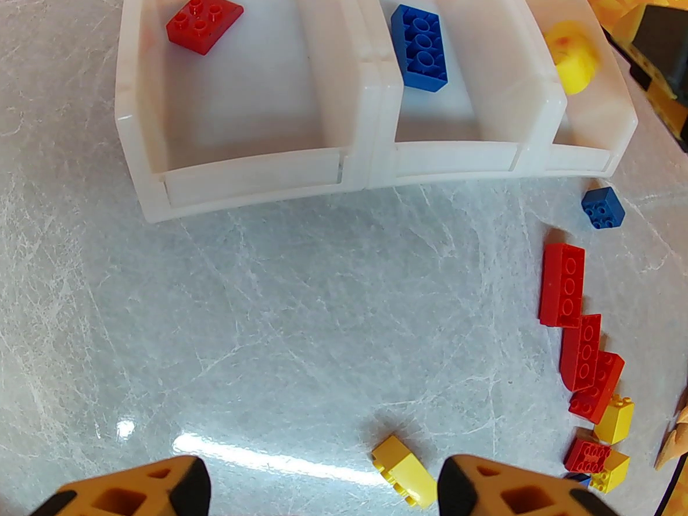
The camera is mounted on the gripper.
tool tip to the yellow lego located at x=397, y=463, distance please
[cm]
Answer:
15.2 centimetres in a straight line.
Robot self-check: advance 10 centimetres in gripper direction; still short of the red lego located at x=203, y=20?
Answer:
yes
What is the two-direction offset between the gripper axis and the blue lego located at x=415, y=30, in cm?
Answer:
To center the blue lego located at x=415, y=30 on the tool axis, the gripper moves 8.6 centimetres to the right and 13.4 centimetres up.
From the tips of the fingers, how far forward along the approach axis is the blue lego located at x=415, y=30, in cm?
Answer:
It's 21.7 centimetres.
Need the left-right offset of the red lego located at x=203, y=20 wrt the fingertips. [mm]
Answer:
Close to 59 millimetres to the left.
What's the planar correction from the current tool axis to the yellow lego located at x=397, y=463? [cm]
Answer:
Shift 5.9 centimetres to the right and 11.8 centimetres down.
